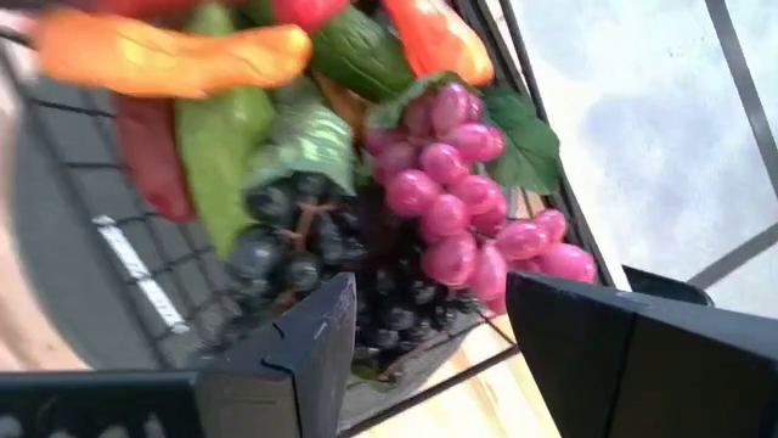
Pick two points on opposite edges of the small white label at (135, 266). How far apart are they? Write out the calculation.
Actual span ≈ 10.2 cm
Edge pixels: (100, 217), (182, 332)
Span in the image = √((182 - 100)² + (332 - 217)²) = 141 px
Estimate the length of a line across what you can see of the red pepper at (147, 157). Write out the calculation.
Actual span ≈ 2.6 cm
Edge pixels: (125, 162), (176, 153)
Span in the image = √((176 - 125)² + (162 - 153)²) = 52 px
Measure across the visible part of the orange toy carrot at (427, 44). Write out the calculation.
Actual span ≈ 3.5 cm
Edge pixels: (405, 54), (468, 27)
Span in the image = √((468 - 405)² + (54 - 27)²) = 69 px
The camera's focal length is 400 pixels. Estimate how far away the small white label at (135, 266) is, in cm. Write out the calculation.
Depth = focal length × actual span / span in the image = 400 × 10.2 / 141 = 28.9 cm
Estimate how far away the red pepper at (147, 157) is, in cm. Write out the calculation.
Depth = focal length × actual span / span in the image = 400 × 2.6 / 52 = 20.0 cm
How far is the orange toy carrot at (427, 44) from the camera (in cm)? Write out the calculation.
Depth = focal length × actual span / span in the image = 400 × 3.5 / 69 = 20.3 cm
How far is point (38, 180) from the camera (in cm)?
26.9
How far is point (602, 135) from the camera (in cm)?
128.7
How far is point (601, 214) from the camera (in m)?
1.314
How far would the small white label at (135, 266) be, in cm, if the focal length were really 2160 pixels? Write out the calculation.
Depth = focal length × actual span / span in the image = 2160 × 10.2 / 141 = 156.3 cm
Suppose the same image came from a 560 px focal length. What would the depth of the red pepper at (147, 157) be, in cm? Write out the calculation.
Depth = focal length × actual span / span in the image = 560 × 2.6 / 52 = 28.0 cm
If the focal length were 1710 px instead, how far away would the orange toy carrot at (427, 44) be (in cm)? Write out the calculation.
Depth = focal length × actual span / span in the image = 1710 × 3.5 / 69 = 86.7 cm
